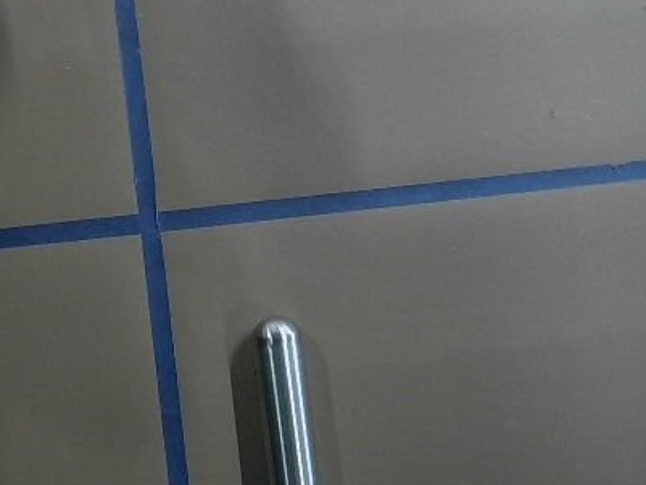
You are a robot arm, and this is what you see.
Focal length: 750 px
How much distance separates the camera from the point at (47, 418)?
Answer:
36 cm.
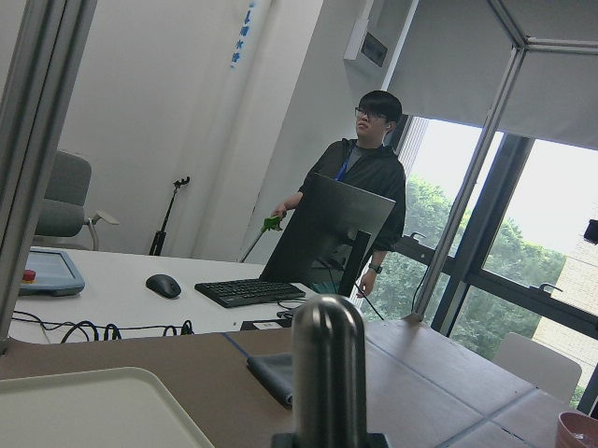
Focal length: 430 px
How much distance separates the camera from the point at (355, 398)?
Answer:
11 cm.
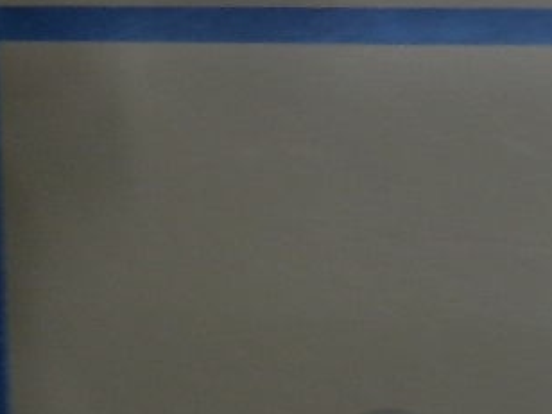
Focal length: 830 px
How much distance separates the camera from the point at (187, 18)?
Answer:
24 cm.
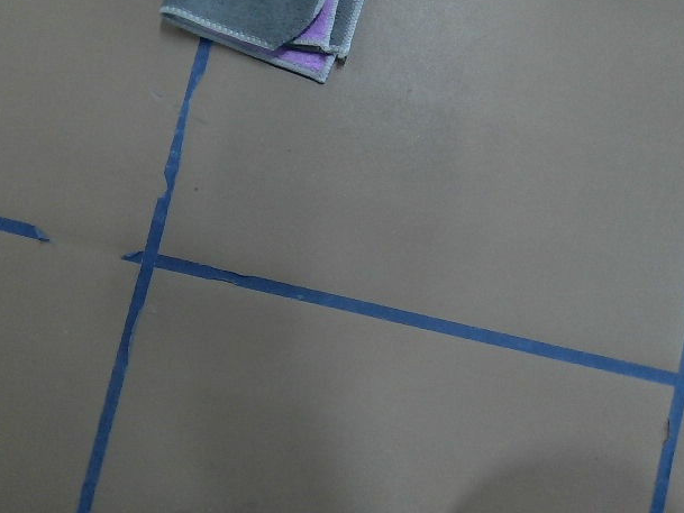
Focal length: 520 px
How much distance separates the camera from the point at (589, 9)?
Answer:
39 cm.
